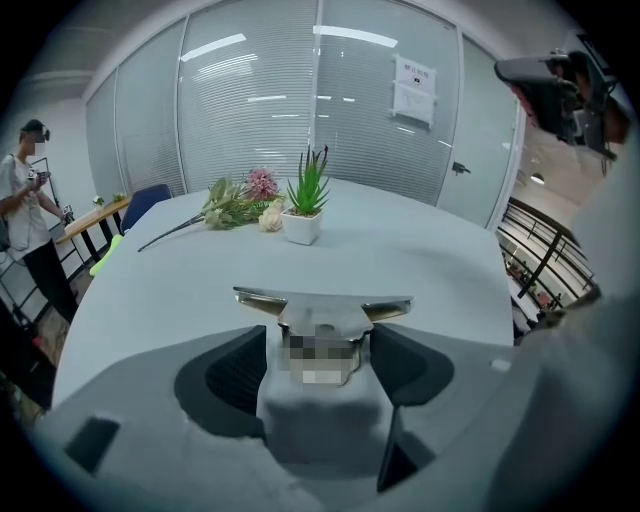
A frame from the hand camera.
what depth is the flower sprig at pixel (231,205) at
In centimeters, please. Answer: 26.9
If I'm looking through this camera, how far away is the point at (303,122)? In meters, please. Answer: 0.805
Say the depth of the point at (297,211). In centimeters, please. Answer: 22.3
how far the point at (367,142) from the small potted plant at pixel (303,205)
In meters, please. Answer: 1.027
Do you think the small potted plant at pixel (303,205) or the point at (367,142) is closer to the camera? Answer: small potted plant at pixel (303,205)
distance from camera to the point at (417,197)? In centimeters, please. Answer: 108.4
